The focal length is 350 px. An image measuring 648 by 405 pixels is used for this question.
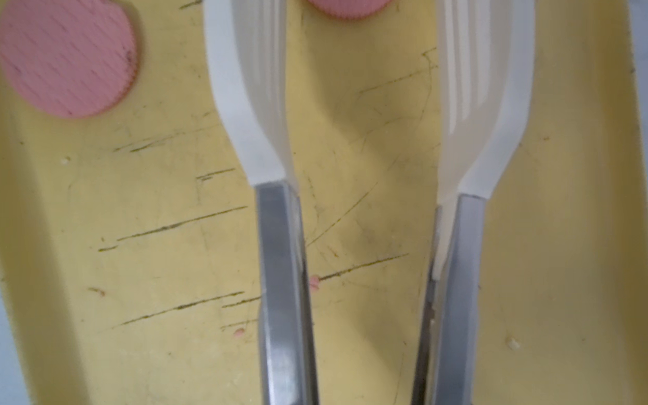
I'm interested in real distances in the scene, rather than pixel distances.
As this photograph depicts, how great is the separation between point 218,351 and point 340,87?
98 millimetres

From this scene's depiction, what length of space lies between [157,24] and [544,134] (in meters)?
0.138

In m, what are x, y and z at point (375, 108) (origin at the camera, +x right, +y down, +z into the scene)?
(0.019, -0.031, 0.122)

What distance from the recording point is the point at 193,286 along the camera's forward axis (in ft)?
0.425

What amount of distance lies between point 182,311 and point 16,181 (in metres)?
0.067

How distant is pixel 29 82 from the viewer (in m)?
0.127

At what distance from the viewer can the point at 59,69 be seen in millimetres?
126

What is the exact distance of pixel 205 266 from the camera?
129mm

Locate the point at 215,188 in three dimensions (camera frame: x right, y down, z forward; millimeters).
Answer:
(-36, -4, 127)

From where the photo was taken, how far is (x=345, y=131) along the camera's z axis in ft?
0.404

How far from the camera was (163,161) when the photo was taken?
0.419 feet

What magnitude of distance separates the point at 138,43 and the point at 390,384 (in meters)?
0.141

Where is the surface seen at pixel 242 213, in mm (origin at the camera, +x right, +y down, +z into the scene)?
(-27, 4, 127)

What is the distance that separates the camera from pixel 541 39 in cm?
11.7

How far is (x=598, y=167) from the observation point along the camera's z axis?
0.118 m

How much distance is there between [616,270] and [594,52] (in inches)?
3.01

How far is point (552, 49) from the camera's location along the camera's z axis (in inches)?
4.61

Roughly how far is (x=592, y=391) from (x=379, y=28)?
0.498 feet
